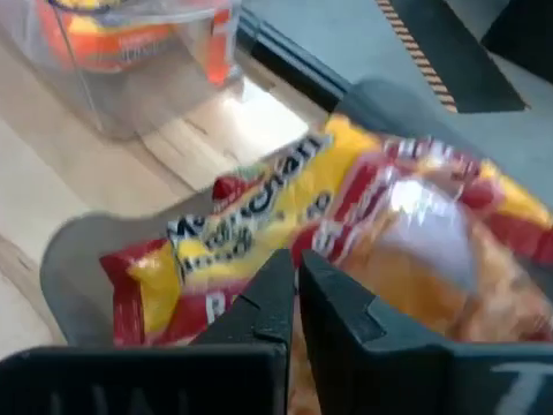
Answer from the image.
Kindly provide the distance between point x=347, y=67 and the top red-and-yellow packet near x=247, y=231. (Unit: centimeters) Just the number. 181.2
What distance separates point x=447, y=325 from point x=327, y=77? (Unit: centimeters) Just the number. 23.3
What's the distance to point x=327, y=77 from the camera position? (Unit: centimeters) Just the number. 30.8
how far away is the top red-and-yellow packet near x=247, y=231 from the camera in this shot
(Unit: centimeters) Just the number. 14.1
Tell me how far into the scene point x=1, y=238 sits, measured from the camera. (Unit: centimeters) Just the number. 20.4
how far away is point x=163, y=258 from point x=464, y=39
(Unit: centimeters) Just the number. 247.5
